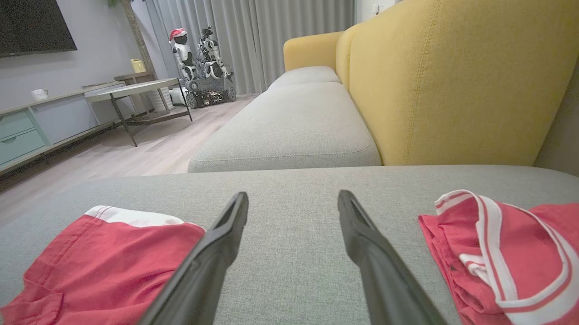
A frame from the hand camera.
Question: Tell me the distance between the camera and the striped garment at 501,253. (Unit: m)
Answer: around 0.186m

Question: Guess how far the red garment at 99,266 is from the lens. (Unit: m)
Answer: around 0.203m

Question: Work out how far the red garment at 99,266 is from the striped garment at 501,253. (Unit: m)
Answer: around 0.363m

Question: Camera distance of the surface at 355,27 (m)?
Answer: around 1.369m

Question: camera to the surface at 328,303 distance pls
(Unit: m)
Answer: around 0.194m

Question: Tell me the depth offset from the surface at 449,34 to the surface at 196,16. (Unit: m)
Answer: around 2.869m

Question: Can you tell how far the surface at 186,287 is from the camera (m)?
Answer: around 0.061m

